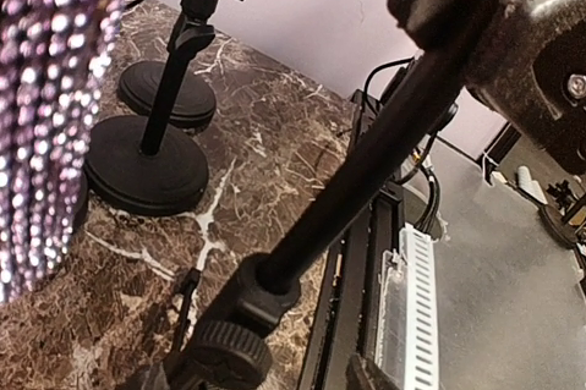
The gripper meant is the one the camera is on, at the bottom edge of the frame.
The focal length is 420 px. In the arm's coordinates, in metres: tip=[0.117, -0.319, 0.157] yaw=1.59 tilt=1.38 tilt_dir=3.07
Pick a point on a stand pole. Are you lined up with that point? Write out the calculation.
Stand pole: at (355, 170)
Going straight down, the gripper lands at: (257, 381)
Offset right in the picture ≈ 0.000 m
Offset up in the picture ≈ 0.025 m
Picture right, in the arm's axes = (cos(yaw), sin(yaw)) = (cos(1.59), sin(1.59)) = (-0.019, 1.000)
Picture up, in the arm's axes = (-sin(yaw), cos(yaw)) = (-1.000, -0.019)
Move = offset right × picture right + offset up × picture up = 0.000 × (-0.019, 1.000) + 0.025 × (-1.000, -0.019) = (-0.025, 0.000) m
Target = tip + move = (0.117, -0.319) + (-0.025, 0.000) = (0.092, -0.319) m
Distance to move = √((-0.025)² + 0.000²) = 0.025 m
Lined up (within 0.02 m)? 0.025 ≥ 0.02, so no
